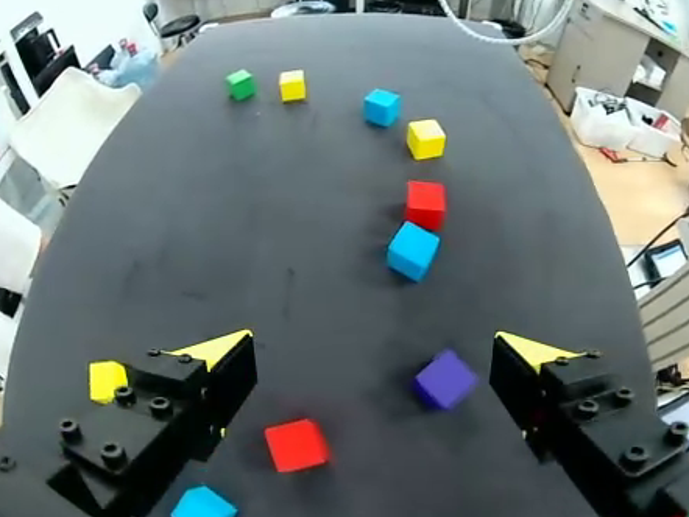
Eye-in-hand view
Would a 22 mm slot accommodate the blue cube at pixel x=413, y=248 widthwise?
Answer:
No
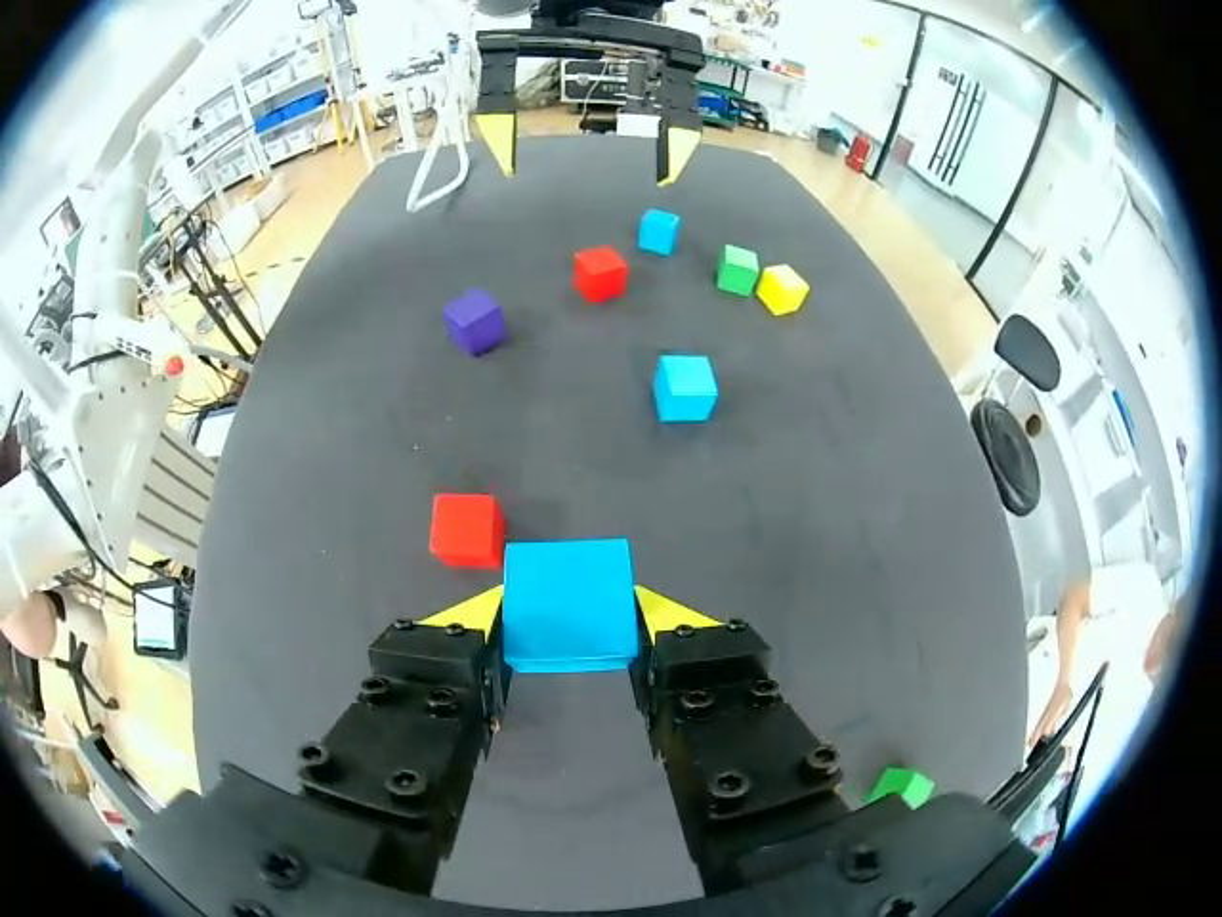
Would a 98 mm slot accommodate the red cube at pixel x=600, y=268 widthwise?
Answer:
Yes
